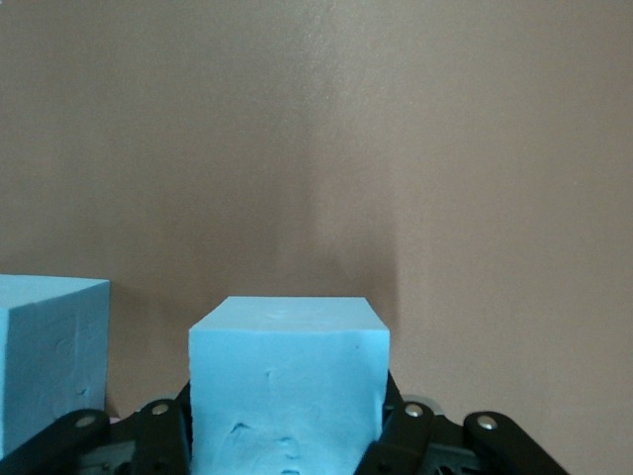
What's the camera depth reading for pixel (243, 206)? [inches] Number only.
6.7
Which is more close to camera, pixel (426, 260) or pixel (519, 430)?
pixel (519, 430)
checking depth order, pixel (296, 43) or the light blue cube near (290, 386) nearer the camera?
light blue cube near (290, 386)
